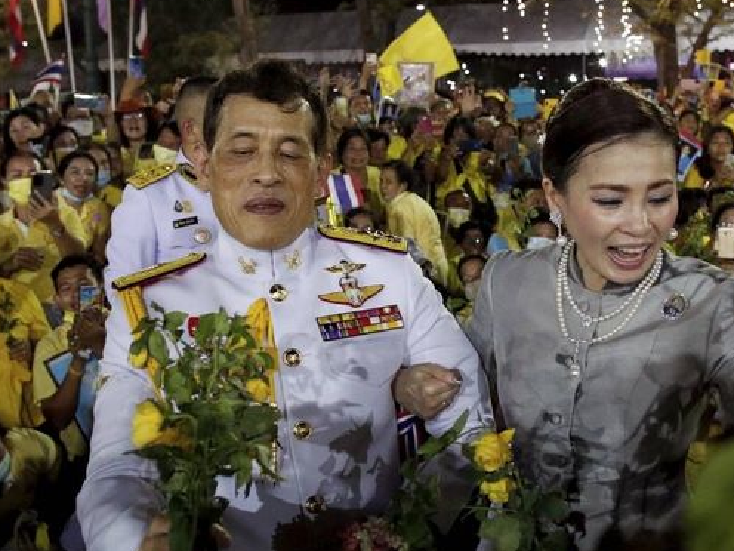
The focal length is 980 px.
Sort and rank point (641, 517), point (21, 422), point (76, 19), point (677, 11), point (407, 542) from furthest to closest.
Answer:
point (76, 19) > point (677, 11) > point (21, 422) > point (641, 517) > point (407, 542)

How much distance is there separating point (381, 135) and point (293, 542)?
8.82 meters

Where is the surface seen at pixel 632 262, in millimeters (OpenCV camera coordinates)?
(636, -30, 2312)

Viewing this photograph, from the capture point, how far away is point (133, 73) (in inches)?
548

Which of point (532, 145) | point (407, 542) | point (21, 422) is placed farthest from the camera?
point (532, 145)

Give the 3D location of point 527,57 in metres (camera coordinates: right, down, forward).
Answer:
(5.49, -7.46, 33.18)

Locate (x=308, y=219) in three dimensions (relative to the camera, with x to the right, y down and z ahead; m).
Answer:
(-0.15, -0.14, 2.54)

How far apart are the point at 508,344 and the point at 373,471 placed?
49 cm

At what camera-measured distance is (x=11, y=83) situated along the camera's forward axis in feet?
108

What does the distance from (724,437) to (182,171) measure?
264 centimetres

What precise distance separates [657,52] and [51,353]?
22.9 m

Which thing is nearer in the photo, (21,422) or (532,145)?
(21,422)

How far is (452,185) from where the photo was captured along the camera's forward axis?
10260 mm

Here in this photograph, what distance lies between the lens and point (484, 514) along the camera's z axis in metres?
2.21

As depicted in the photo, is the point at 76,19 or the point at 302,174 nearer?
the point at 302,174

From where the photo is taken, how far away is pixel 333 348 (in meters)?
2.46

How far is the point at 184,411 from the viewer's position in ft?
5.80

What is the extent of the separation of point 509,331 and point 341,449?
0.55 meters

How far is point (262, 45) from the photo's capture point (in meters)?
33.8

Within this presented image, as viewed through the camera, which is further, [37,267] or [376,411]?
[37,267]

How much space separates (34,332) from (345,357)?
384cm

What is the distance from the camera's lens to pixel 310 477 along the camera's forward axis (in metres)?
2.40

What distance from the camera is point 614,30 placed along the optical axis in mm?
28888
